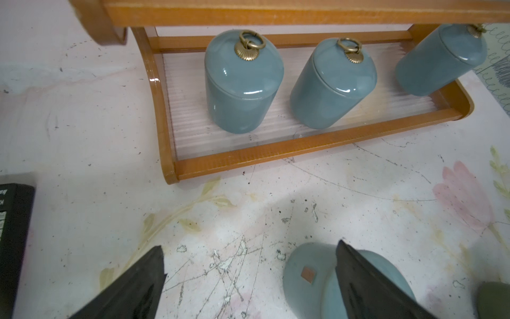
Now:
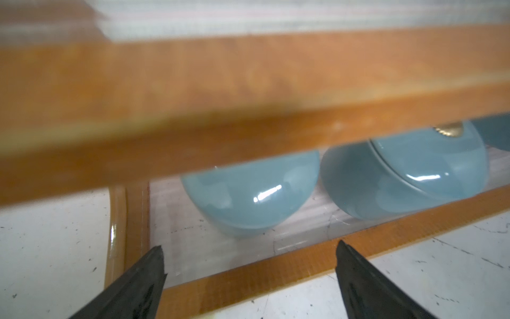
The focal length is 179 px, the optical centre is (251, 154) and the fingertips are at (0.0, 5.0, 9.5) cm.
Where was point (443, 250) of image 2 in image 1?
[364, 154]
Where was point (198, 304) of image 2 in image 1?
[212, 164]
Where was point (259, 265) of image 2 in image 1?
[248, 149]
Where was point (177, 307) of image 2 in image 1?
[200, 165]
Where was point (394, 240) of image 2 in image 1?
[331, 140]
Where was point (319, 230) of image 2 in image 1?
[287, 136]
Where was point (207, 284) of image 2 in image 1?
[216, 156]
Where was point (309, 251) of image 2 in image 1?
[279, 144]
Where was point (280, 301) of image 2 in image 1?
[260, 175]
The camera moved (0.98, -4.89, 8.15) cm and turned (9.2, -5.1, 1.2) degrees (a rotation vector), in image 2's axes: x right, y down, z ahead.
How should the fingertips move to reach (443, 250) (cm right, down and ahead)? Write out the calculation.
In image 1: (364, 154)
Lens distortion: small, but non-square pixels can throw off triangulation
Estimated depth ≈ 17.5 cm
Right of the camera ≈ 18.8 cm
Down from the camera ≈ 8.7 cm
From the fingertips = (right, down, depth) − fingertips = (18.8, 8.7, 17.5) − (0.0, 5.0, 9.5) = (18.8, 3.7, 8.0) cm
Would closing now pinch that exact spot? no
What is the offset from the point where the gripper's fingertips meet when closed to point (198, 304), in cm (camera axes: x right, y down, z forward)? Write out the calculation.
In image 1: (212, 164)
Lens distortion: small
With the camera's turn undone = (212, 164) rotated by (-9.2, 5.1, -1.2) degrees = (228, 194)
Parallax in y = 194 − 304 = -110 px
Pixels from centre = 194 − 154 = 40 px
Depth = (focal length × move down − pixels from centre × move ahead) ÷ parallax = (179 × (-4.89) − 40 × 8.15) ÷ (-110) = (-875.31 − 326) ÷ (-110) = -1201.31 ÷ (-110) = 10.9 cm
Right of the camera ≈ -3.3 cm
Down from the camera ≈ 8.5 cm
From the fingertips = (right, down, depth) − fingertips = (-3.3, 8.5, 10.9) − (0.0, 5.0, 9.5) = (-3.3, 3.5, 1.4) cm
Would closing now pinch that exact spot? no
